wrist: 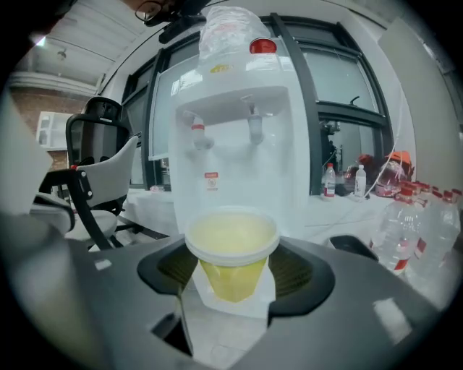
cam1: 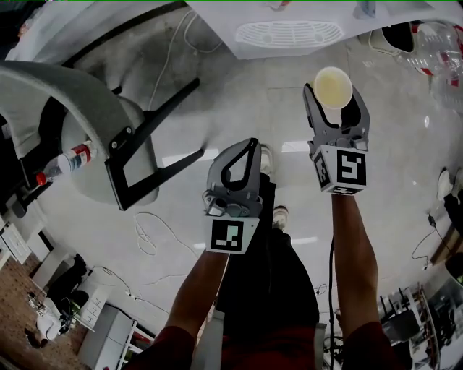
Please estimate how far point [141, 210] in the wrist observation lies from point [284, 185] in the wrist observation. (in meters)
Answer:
1.146m
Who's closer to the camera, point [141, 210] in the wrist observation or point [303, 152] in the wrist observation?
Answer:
point [303, 152] in the wrist observation
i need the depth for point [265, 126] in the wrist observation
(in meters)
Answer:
0.206m
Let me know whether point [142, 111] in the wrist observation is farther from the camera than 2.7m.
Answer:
nope
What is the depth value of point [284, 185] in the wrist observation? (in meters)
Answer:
0.206m
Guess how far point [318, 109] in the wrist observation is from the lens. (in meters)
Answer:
0.611m
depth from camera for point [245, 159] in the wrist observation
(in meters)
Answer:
0.225m
